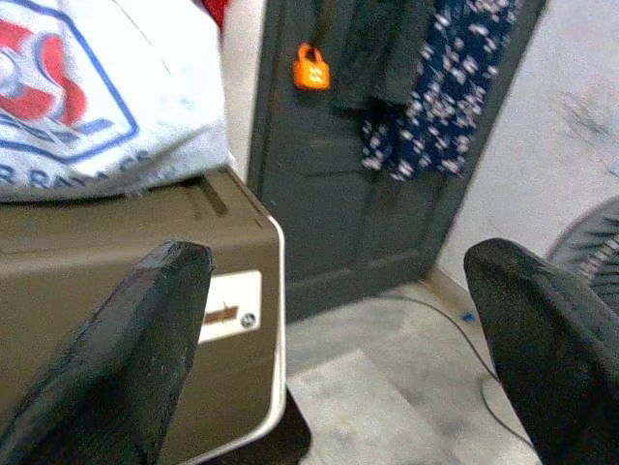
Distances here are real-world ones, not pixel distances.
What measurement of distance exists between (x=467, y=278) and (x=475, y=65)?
969 millimetres

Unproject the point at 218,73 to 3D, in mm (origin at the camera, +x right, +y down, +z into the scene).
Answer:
(-84, -143, 358)

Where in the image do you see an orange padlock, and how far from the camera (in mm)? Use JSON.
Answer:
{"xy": [312, 69], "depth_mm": 722}

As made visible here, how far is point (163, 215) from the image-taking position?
321 mm

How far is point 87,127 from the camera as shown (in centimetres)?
27.3

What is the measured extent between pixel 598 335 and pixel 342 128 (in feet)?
2.816

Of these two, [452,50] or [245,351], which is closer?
[245,351]

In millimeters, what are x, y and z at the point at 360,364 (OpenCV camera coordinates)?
(140, 370, 1063)

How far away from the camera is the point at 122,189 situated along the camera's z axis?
32.2cm

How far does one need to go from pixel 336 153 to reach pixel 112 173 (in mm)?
666

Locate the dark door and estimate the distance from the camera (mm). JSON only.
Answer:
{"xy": [338, 193], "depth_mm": 977}

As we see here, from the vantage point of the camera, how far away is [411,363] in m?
1.093

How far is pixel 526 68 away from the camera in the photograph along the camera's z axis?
43.43 inches

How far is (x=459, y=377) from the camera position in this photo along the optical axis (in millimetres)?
1079

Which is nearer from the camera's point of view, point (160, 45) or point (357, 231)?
point (160, 45)

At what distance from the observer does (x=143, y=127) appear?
30.1cm

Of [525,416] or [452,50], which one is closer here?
[525,416]

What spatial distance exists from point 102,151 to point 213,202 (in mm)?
99

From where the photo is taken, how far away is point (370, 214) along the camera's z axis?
108.8 centimetres
